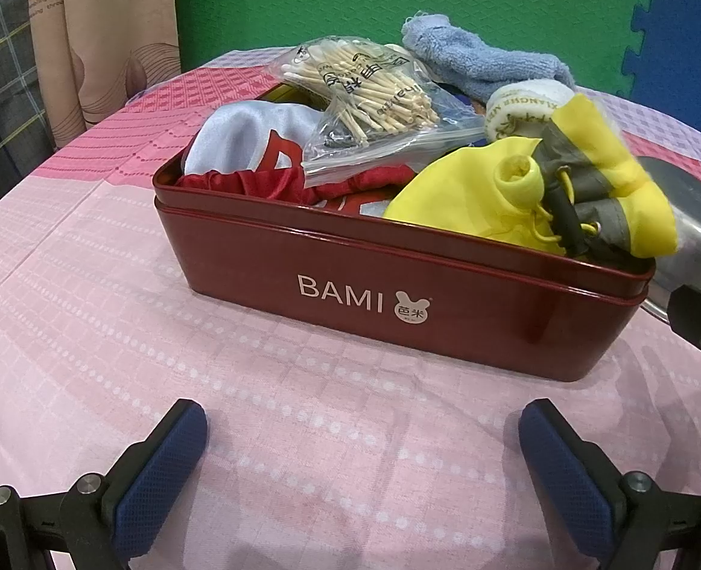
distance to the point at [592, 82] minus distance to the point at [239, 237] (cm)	27.8
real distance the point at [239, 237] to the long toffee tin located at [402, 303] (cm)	5.4
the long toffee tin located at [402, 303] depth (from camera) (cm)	10.9
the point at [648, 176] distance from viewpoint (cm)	7.8
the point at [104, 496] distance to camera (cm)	5.7
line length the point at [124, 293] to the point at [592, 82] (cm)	58.6
